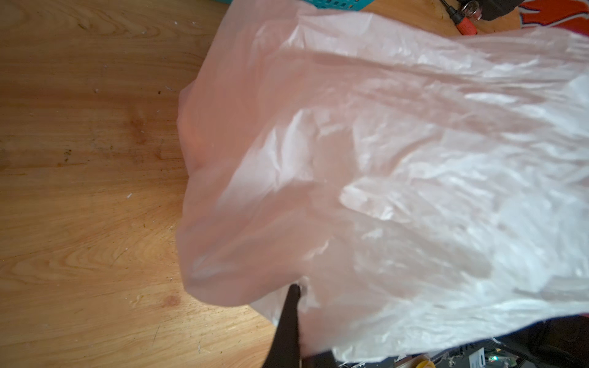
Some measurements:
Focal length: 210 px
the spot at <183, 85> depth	229 millimetres
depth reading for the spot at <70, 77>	194 millimetres
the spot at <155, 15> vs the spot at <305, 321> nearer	the spot at <305, 321>
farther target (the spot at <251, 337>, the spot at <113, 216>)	the spot at <251, 337>
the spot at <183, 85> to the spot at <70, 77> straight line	94 millimetres
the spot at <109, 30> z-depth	207 millimetres
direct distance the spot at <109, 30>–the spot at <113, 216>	174 millimetres
